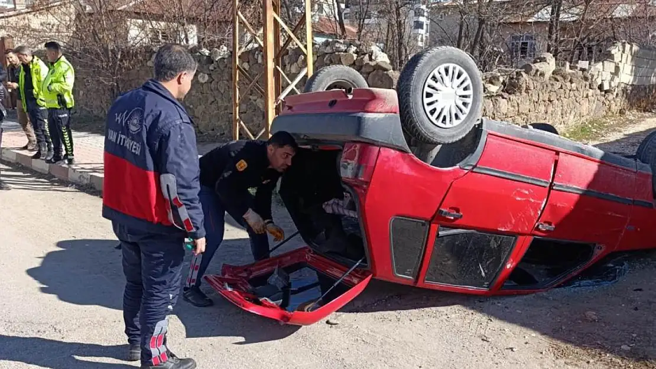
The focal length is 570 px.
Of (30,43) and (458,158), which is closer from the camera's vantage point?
(458,158)

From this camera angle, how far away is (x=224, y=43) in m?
14.5

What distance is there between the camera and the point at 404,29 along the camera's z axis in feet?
47.0

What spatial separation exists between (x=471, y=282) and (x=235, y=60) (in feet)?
19.2

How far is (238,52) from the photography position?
8.91m

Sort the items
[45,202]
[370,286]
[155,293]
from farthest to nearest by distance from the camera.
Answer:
[45,202] > [370,286] > [155,293]

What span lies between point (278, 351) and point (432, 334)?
984 millimetres

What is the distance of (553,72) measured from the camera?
11977 mm

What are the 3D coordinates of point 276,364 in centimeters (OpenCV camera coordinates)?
(-30, 104, 330)

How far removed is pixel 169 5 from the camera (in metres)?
14.7

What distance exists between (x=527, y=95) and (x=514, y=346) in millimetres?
8164

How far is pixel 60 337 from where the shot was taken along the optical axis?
11.8 feet

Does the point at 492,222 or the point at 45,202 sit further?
the point at 45,202

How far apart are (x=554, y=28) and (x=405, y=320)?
12.7 metres

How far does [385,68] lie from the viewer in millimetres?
9570

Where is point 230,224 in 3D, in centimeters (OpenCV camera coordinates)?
(-106, 44, 625)

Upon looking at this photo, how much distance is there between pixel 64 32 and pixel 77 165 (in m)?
9.11

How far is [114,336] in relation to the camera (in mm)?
3604

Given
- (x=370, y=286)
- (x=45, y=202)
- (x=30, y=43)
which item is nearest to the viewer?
(x=370, y=286)

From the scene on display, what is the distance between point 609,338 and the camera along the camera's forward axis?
354 centimetres

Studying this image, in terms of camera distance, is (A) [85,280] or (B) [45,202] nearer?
(A) [85,280]

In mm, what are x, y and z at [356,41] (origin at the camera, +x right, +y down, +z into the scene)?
(534, -2721, 10938)

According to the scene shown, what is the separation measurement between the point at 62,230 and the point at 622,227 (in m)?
5.28
